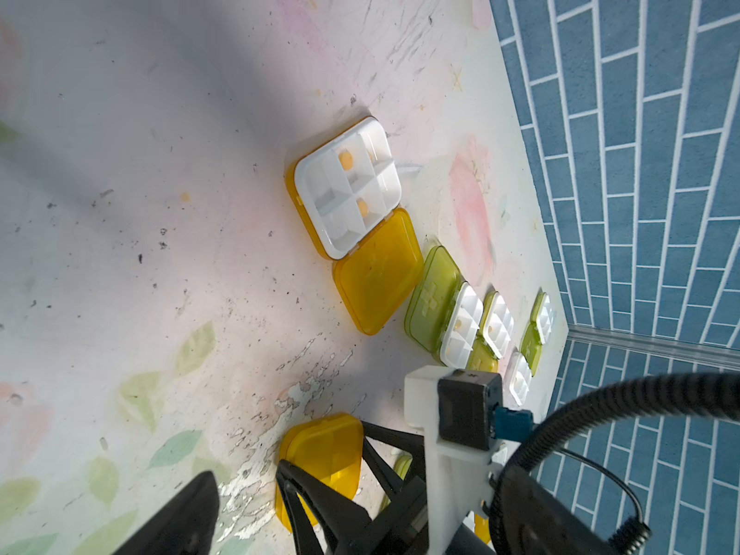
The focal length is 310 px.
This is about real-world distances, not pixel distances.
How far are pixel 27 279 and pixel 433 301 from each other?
303mm

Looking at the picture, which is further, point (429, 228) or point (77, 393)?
point (429, 228)

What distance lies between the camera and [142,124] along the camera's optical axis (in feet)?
0.49

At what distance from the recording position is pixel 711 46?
1.199 feet

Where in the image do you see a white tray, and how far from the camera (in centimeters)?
(348, 193), 23.6 centimeters

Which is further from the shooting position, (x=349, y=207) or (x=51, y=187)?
(x=349, y=207)

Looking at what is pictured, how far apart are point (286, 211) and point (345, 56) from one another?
0.390ft

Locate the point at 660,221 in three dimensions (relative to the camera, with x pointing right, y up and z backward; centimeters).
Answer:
(49.1, 8.7, -55.0)

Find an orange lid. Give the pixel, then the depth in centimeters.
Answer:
(378, 283), 27.9 centimeters

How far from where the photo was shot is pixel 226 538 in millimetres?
191

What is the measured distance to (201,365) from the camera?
6.85 inches

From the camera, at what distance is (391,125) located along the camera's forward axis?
10.90 inches

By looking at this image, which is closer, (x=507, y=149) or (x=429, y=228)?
(x=429, y=228)

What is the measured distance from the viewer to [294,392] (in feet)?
0.73

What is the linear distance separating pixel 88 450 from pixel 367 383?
19.4 centimetres

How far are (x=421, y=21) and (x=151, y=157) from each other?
0.26 metres

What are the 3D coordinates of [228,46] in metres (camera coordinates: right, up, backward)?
(-0.077, 0.117, -0.175)

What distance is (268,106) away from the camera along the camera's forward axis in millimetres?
193

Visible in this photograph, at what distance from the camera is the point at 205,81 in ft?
0.55
